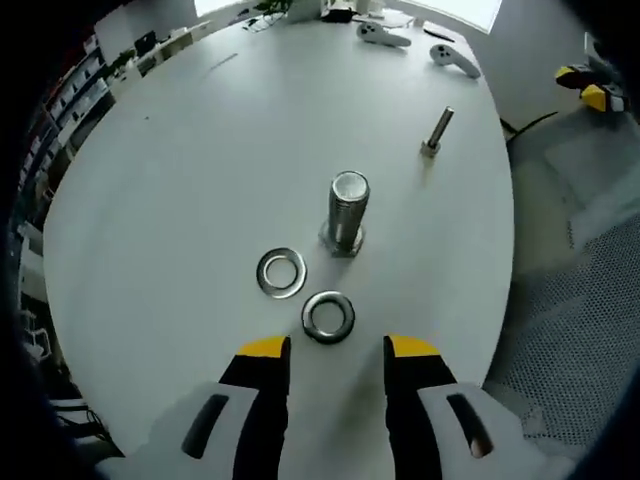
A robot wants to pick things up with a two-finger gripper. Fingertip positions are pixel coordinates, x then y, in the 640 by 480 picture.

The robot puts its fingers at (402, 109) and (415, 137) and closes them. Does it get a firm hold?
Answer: No

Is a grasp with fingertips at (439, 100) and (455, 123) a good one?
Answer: No

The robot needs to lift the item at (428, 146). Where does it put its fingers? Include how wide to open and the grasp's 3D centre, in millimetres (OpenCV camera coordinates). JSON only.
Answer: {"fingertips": [[436, 123], [443, 142]], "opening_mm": 29, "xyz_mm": [101, -106, 163]}

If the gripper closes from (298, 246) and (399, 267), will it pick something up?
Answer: No

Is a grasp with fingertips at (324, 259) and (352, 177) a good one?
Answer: Yes

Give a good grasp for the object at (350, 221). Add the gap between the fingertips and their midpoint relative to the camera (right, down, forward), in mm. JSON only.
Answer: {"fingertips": [[307, 210], [381, 227]], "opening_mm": 45, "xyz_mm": [6, -14, 124]}

